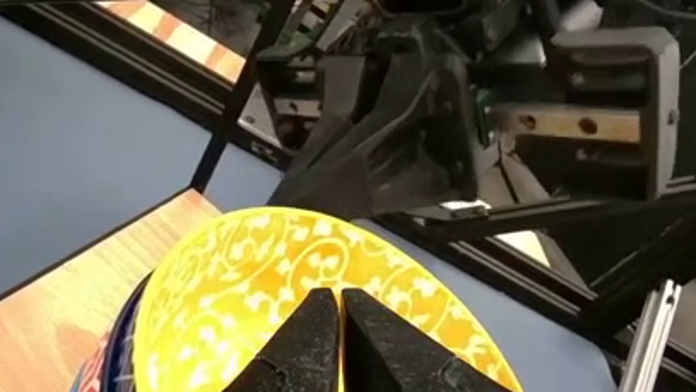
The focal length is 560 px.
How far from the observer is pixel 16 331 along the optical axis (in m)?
0.204

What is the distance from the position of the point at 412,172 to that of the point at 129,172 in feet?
0.810

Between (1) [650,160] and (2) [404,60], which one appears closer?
(1) [650,160]

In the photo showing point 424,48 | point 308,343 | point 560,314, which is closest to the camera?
point 308,343

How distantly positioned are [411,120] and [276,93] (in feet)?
0.331

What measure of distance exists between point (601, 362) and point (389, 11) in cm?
49.6

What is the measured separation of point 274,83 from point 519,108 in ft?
0.412

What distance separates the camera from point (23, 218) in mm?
299

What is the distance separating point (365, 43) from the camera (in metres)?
0.234

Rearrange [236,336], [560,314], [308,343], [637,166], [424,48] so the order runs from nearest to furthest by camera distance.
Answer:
[308,343] → [236,336] → [637,166] → [424,48] → [560,314]

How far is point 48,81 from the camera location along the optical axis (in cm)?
40.4

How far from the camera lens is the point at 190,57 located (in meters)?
0.555

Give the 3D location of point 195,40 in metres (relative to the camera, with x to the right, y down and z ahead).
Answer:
(-0.168, -0.171, 0.600)

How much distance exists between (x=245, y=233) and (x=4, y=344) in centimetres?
11.7

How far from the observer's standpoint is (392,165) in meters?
0.208

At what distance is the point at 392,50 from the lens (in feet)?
0.732

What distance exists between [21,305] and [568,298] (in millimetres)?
554

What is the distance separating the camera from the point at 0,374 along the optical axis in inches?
7.41

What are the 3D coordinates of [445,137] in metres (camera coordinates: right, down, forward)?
(0.035, -0.021, 0.212)

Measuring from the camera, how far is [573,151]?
201 mm

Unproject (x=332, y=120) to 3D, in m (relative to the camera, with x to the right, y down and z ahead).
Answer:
(-0.007, -0.029, 0.216)

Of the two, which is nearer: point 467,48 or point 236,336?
point 236,336

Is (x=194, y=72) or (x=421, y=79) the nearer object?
(x=421, y=79)
